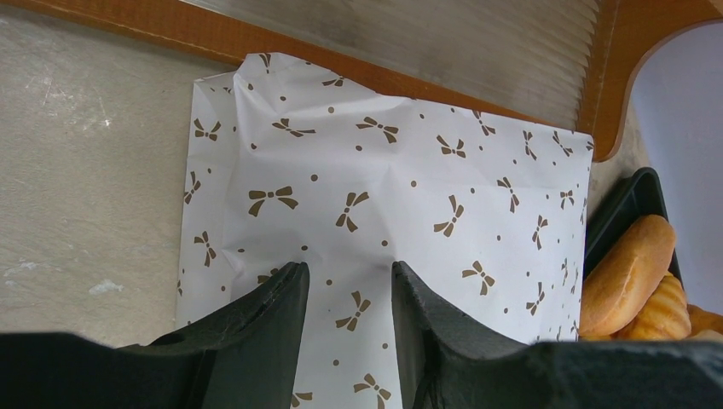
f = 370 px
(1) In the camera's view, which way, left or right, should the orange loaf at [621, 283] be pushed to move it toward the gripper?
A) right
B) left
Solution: B
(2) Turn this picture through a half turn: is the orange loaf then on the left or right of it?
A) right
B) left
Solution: B
